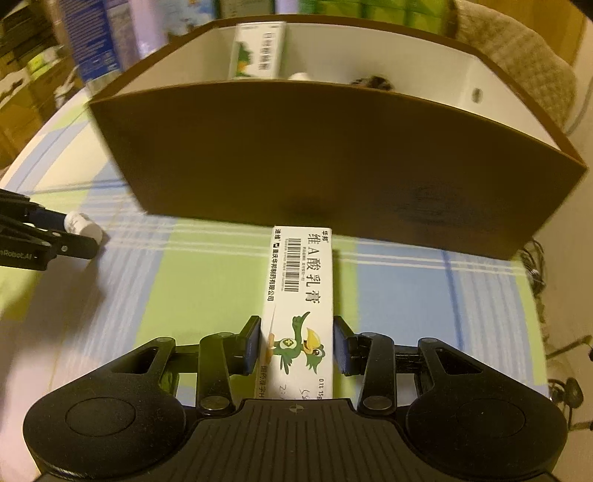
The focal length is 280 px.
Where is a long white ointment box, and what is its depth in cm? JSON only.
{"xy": [300, 296], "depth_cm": 13.8}
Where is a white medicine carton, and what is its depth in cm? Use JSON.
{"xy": [258, 50], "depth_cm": 25.0}
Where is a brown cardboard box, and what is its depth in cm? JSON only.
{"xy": [333, 156], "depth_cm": 14.6}
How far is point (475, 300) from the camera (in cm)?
17.8
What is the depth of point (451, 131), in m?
0.114
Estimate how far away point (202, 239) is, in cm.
20.9
